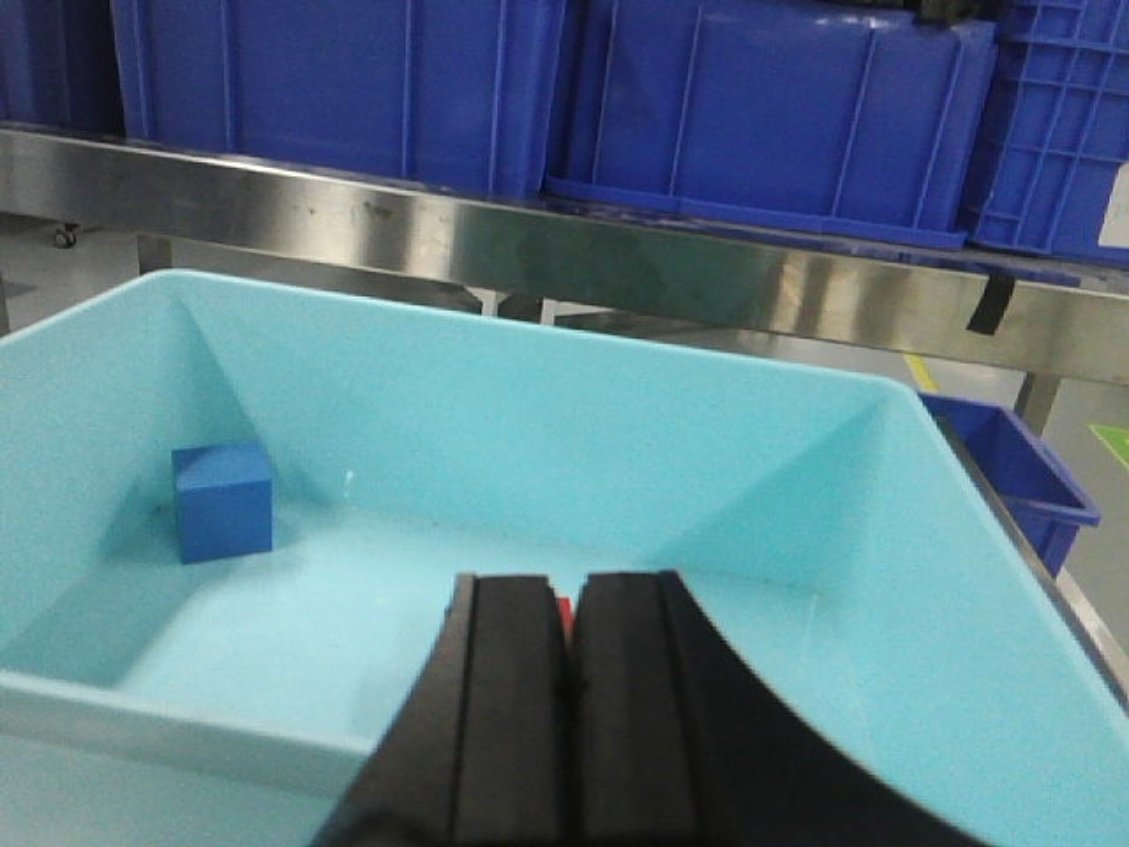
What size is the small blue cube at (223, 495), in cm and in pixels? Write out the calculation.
True size ≈ 4.7 cm
Edges: (220, 444), (228, 557)
Size in the image = √((228 - 220)² + (557 - 444)²) = 113 px
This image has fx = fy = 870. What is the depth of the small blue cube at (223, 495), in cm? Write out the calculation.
Distance = focal length · true size / size in the image = 870 · 4.7 / 113 = 36.2 cm
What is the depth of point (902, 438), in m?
0.325
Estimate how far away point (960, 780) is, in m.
0.236
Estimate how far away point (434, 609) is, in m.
0.340
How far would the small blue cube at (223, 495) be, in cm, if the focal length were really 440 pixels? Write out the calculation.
Distance = focal length · true size / size in the image = 440 · 4.7 / 113 = 18.3 cm
